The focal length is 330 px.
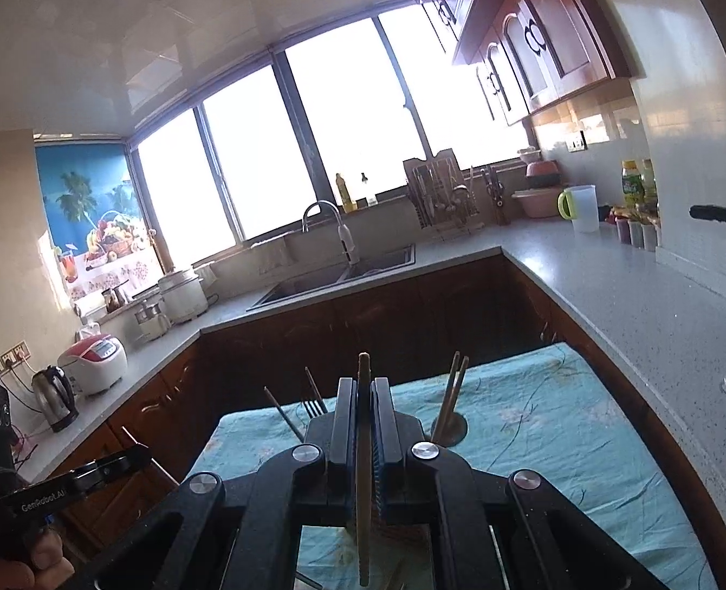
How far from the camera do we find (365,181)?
178.7cm

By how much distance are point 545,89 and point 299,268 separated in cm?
155.5

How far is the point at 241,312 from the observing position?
154.2 cm

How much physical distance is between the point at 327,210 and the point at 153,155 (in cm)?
152.0

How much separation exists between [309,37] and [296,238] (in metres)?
1.330

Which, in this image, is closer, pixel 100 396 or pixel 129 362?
pixel 100 396

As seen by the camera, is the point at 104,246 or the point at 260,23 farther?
the point at 104,246

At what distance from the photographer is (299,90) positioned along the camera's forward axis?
1.781 m

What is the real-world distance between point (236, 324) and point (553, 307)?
129.8 centimetres

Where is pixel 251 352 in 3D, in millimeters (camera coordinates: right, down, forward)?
(-532, 275, 1512)

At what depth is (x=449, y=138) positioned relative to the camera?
1.752 m

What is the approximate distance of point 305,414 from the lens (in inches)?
25.64

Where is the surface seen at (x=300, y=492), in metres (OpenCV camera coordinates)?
(-0.014, 0.045, 0.066)

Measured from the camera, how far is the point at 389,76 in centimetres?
168.8

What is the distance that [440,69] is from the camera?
1627mm

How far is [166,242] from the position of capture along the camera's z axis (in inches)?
86.61

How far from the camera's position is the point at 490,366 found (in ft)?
1.987

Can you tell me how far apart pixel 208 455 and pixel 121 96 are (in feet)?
6.946

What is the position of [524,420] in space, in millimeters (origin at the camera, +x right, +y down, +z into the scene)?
(248, 190, 443)

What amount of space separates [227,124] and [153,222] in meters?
0.931

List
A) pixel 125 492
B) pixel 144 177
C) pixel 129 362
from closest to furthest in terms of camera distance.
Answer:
pixel 125 492 < pixel 129 362 < pixel 144 177

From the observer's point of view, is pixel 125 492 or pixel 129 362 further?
pixel 129 362

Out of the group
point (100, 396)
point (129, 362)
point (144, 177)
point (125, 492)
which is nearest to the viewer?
point (125, 492)
